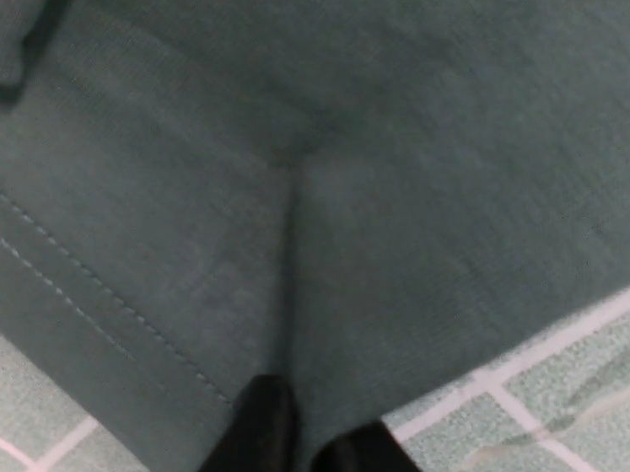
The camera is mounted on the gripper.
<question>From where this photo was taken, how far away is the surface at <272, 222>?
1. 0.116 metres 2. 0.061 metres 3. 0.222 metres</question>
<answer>1. 0.116 metres</answer>
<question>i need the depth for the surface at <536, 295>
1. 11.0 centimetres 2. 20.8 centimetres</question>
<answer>1. 11.0 centimetres</answer>
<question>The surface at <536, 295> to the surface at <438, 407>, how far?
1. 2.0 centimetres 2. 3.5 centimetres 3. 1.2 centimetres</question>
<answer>2. 3.5 centimetres</answer>
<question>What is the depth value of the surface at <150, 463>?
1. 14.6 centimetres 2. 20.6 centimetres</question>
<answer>1. 14.6 centimetres</answer>
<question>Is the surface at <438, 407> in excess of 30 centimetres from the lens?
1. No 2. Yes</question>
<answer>1. No</answer>
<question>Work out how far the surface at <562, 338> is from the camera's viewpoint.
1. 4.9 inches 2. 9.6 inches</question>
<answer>1. 4.9 inches</answer>
